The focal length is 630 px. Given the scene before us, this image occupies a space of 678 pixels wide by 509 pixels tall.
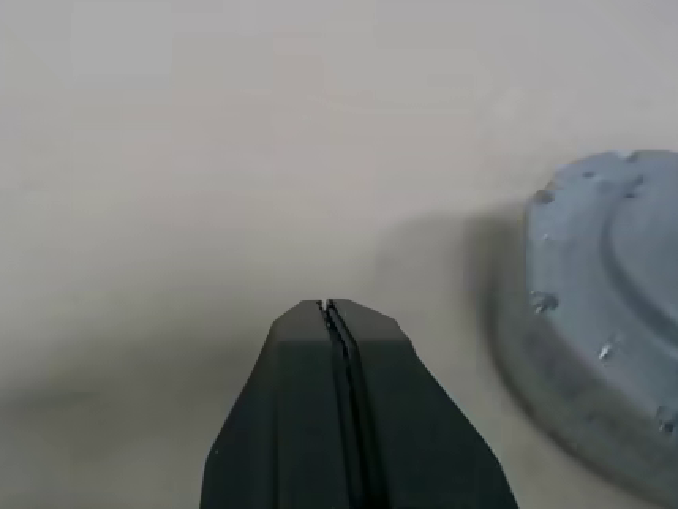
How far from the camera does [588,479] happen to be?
0.152 m

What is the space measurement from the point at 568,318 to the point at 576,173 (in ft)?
0.157

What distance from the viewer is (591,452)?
15.0 cm

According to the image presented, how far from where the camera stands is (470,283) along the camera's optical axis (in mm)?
188

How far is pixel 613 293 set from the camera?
0.148 metres

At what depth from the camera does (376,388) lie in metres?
0.068

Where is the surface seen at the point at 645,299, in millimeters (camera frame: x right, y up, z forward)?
(67, -10, 143)

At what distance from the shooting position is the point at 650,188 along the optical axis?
16.5 cm

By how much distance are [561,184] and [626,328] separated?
45 mm

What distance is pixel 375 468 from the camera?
0.200ft

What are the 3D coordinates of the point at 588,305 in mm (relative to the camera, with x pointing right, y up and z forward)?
(56, -12, 146)

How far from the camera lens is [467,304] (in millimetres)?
182

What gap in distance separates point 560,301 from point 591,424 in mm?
28

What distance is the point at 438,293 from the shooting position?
18.3 centimetres

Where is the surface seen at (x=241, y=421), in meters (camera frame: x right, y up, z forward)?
(-0.011, -0.018, 0.066)

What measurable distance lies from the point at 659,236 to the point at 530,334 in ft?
0.126

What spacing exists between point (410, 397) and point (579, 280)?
0.096 m
